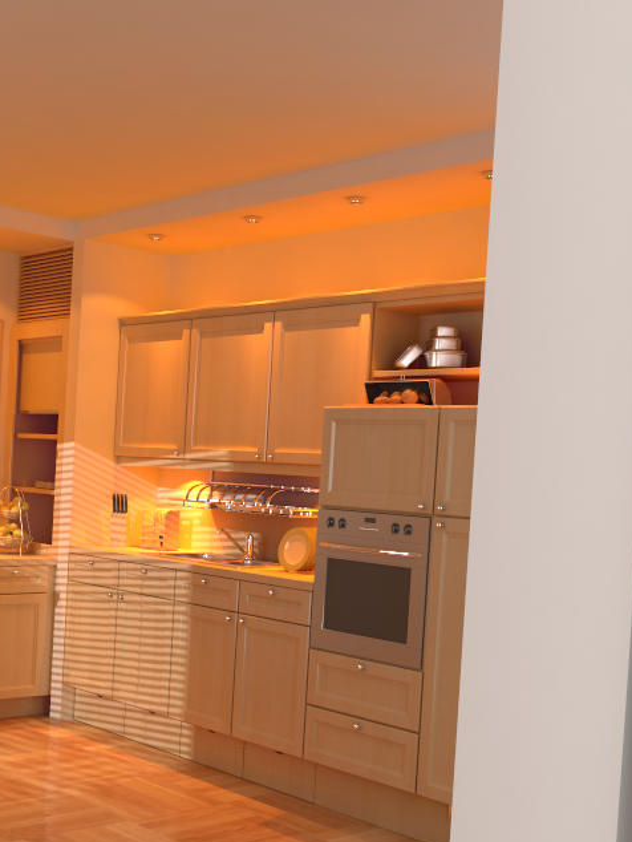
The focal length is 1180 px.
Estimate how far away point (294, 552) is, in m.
5.36
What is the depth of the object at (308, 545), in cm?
539.8
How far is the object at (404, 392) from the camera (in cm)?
487.8
